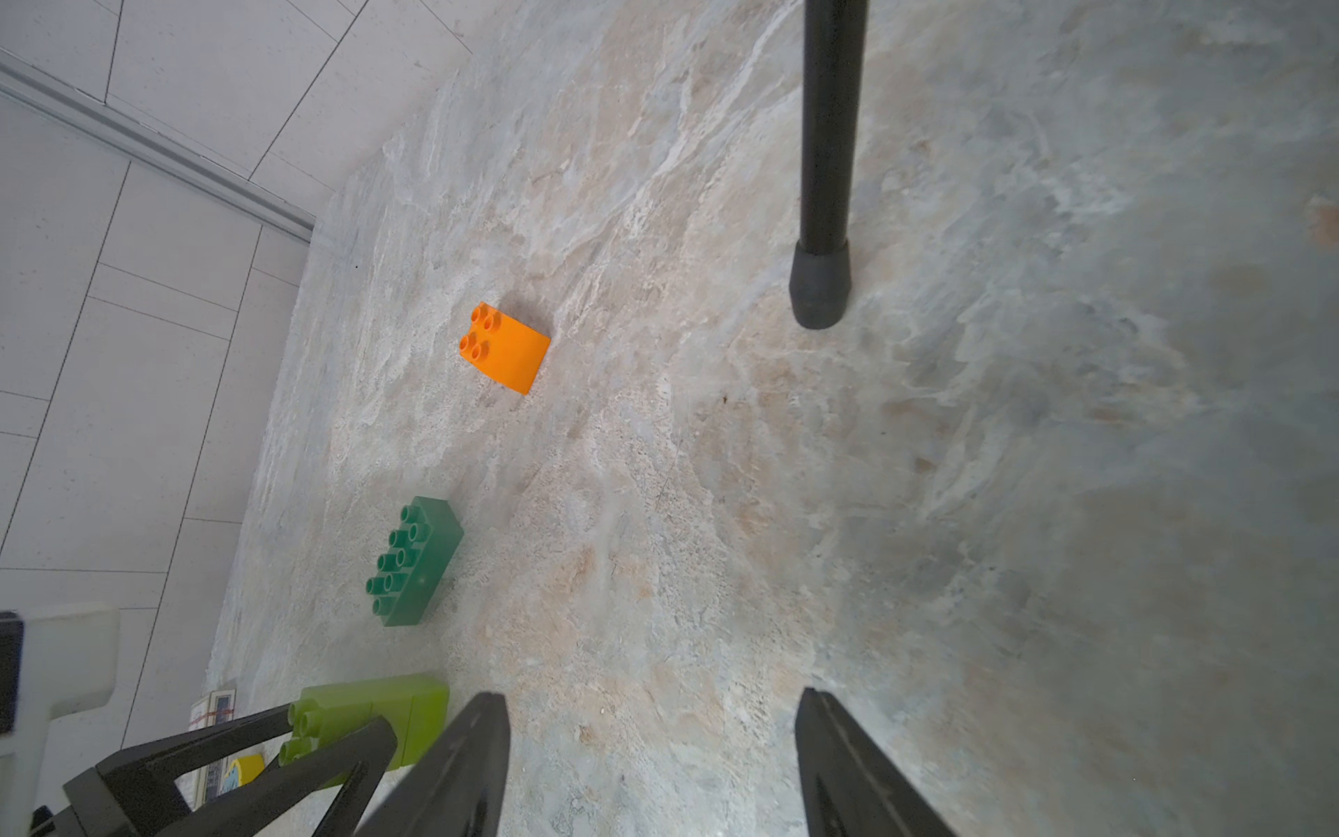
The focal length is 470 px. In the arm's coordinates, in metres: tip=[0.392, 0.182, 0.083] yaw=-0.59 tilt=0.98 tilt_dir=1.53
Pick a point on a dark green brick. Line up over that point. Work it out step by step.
Dark green brick: at (413, 563)
Going straight down, the gripper lands at: (784, 677)
Gap right in the picture ≈ -0.202 m
Gap up in the picture ≈ 0.041 m
Picture right, in the arm's axes = (cos(yaw), sin(yaw)) = (cos(-0.59), sin(-0.59)) = (0.831, -0.556)
Picture up, in the arm's axes = (-sin(yaw), cos(yaw)) = (0.556, 0.831)
Move = gap right · picture right + gap up · picture up = -0.202 · (0.831, -0.556) + 0.041 · (0.556, 0.831) = (-0.145, 0.146) m
Goal = tip + move = (0.392, 0.182) + (-0.145, 0.146) = (0.247, 0.328) m
Length of the move = √((-0.145)² + 0.146²) = 0.206 m
Lined up before the move (within 0.02 m)? 0.206 ≥ 0.02, so no
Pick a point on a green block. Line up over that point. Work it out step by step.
Green block: at (378, 713)
Going straight down, the gripper lands at: (784, 677)
Gap right in the picture ≈ -0.190 m
Gap up in the picture ≈ -0.025 m
Picture right, in the arm's axes = (cos(yaw), sin(yaw)) = (cos(-0.59), sin(-0.59)) = (0.831, -0.556)
Picture up, in the arm's axes = (-sin(yaw), cos(yaw)) = (0.556, 0.831)
Move = gap right · picture right + gap up · picture up = -0.190 · (0.831, -0.556) + (-0.025) · (0.556, 0.831) = (-0.172, 0.085) m
Goal = tip + move = (0.392, 0.182) + (-0.172, 0.085) = (0.220, 0.267) m
Length of the move = √((-0.172)² + 0.085²) = 0.192 m
Lined up before the move (within 0.02 m)? 0.192 ≥ 0.02, so no
